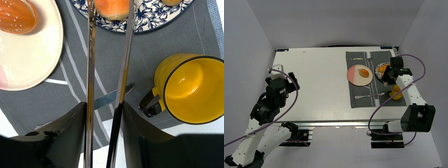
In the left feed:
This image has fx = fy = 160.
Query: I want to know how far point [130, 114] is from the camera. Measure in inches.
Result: About 4.3 in from the camera.
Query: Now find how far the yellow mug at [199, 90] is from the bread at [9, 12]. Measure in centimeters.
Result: 30.7 cm or so.
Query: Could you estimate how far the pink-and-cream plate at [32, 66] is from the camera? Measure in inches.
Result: 10.9 in, roughly.
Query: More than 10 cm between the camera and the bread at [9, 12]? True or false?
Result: True
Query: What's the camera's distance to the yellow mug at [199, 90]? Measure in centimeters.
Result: It's 25.3 cm away.
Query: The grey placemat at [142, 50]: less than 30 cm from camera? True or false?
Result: True
